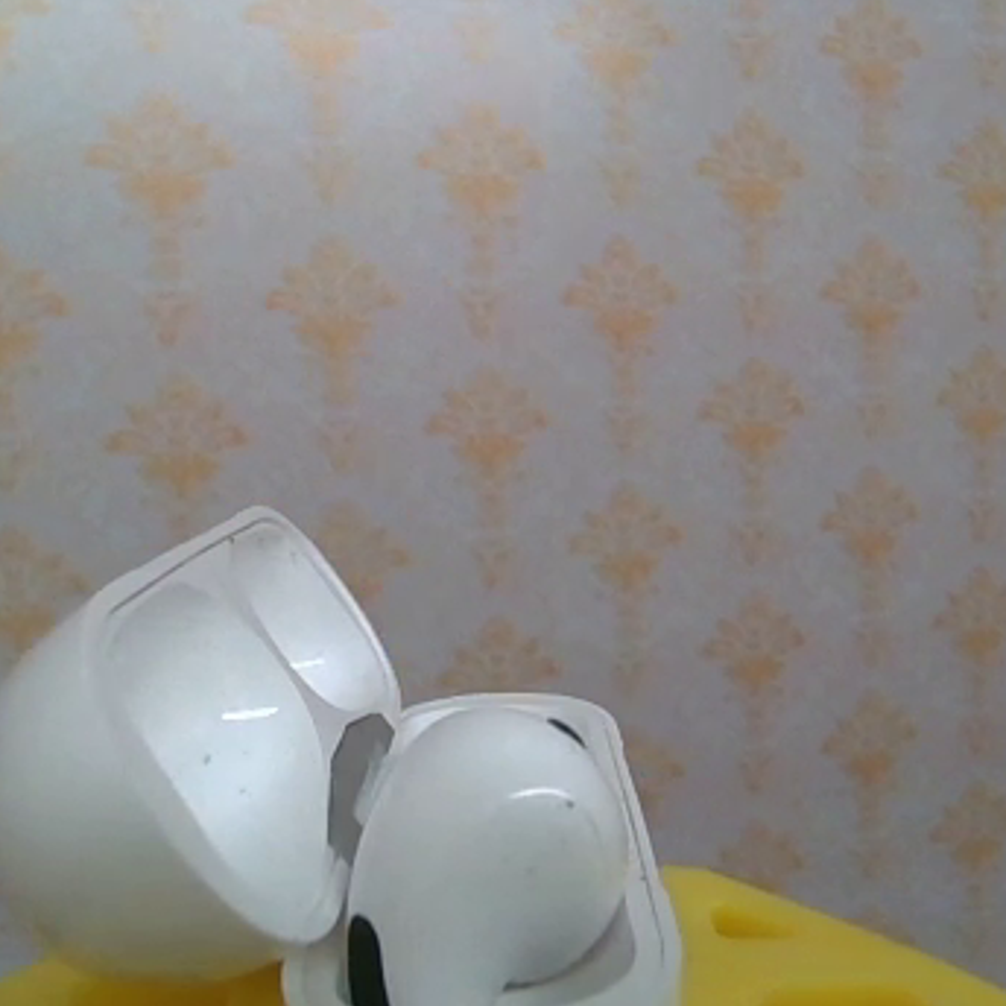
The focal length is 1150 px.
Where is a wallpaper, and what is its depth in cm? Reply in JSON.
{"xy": [796, 264], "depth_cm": 58.9}
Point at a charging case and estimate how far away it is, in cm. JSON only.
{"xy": [171, 802], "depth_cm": 6.0}
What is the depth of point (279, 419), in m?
0.521
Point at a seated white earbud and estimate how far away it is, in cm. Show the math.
Pixel: (489, 870)
Endpoints: (355, 864), (627, 864)
Size in pixels = 627 - 355 = 272 px
Real size ≈ 1.6 cm
Distance = focal length · real size / size in pixels = 1150 · 1.6 / 272 = 6.8 cm
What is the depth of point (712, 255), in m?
0.575
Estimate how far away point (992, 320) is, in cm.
62.8
